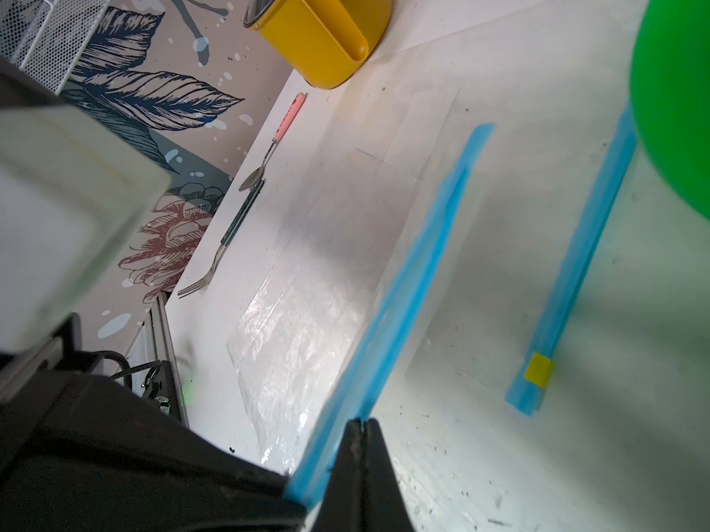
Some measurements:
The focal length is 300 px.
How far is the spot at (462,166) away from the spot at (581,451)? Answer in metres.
0.181 meters
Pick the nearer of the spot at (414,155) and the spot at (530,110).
the spot at (530,110)
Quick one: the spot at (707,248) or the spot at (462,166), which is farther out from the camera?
the spot at (462,166)
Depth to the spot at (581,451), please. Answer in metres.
0.136 meters
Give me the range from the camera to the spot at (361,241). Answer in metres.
0.282 meters
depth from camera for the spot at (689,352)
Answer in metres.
0.124 meters
